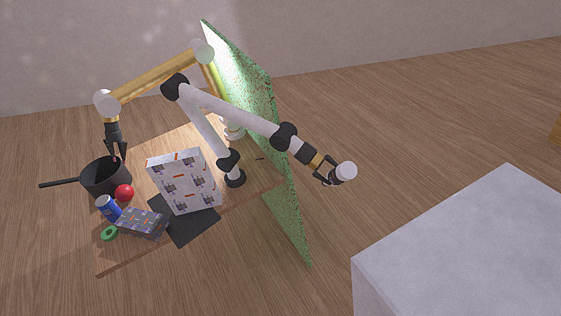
(1) Any idea how far the box near (185,180) is from the pot near (98,175)?
Solution: about 0.6 m
(2) At what distance from the camera does the spot at (116,166) appear?
Solution: about 1.7 m
(3) Quick one: depth of the pot near (98,175)?
Solution: about 1.6 m
(4) Quick one: depth of the spot at (230,240)?
Solution: about 2.2 m
(5) Say how far the spot at (156,229) is from the spot at (126,154).
Solution: about 0.7 m
